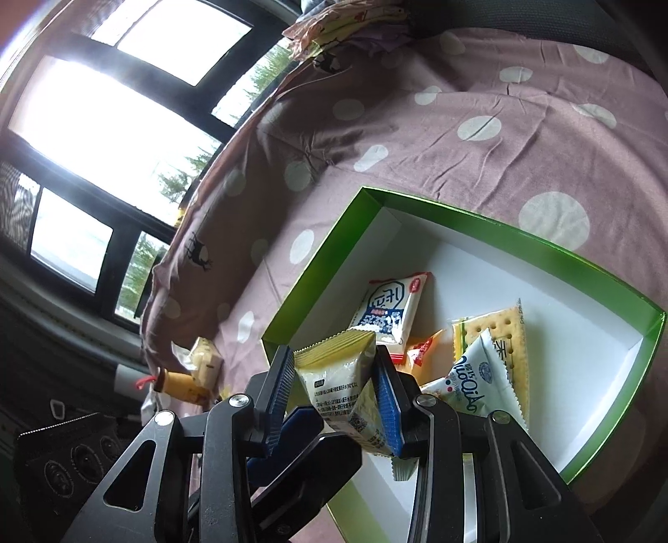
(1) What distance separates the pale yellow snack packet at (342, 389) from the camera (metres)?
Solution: Approximately 0.096 m.
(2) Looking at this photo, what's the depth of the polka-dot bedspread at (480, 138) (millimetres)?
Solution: Approximately 246 mm.
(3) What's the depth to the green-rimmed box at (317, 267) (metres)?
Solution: Approximately 0.265 m.
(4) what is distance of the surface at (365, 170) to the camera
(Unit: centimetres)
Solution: Approximately 39.2 cm.
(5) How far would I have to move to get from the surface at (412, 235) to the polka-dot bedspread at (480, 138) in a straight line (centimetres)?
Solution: Approximately 16.8 cm.
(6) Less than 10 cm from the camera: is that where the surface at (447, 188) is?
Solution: No.
